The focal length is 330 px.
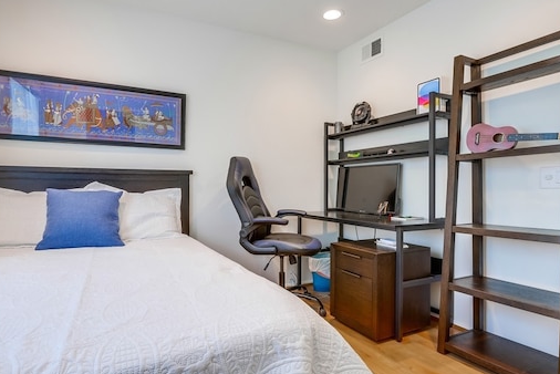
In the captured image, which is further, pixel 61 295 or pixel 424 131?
pixel 424 131

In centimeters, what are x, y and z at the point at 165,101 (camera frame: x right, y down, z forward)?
(-97, -72, 268)

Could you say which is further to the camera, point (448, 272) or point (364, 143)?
point (364, 143)

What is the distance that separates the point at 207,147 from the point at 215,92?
0.51 m

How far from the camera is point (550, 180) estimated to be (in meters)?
2.01

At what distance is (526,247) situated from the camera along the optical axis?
212cm

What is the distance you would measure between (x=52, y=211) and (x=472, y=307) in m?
2.84

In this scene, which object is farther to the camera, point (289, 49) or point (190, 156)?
point (289, 49)

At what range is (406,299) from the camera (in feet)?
7.51

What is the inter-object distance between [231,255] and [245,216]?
70cm

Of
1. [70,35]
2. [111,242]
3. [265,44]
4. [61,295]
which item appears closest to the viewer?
[61,295]

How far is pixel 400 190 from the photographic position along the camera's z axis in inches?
114

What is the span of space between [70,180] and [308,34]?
2.47 meters

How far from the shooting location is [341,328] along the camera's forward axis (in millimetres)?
2417

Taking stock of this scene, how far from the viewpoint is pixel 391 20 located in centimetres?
297

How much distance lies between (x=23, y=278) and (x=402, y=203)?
267 centimetres

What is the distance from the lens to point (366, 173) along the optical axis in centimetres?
318

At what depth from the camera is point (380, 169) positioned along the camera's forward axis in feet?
10.1

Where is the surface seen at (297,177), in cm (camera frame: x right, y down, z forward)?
(16, -9, 338)

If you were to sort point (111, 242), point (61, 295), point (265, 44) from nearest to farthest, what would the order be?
point (61, 295)
point (111, 242)
point (265, 44)

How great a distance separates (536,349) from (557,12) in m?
1.96

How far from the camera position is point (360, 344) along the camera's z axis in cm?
216

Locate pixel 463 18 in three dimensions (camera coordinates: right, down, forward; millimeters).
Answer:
(1302, -1211, 2486)
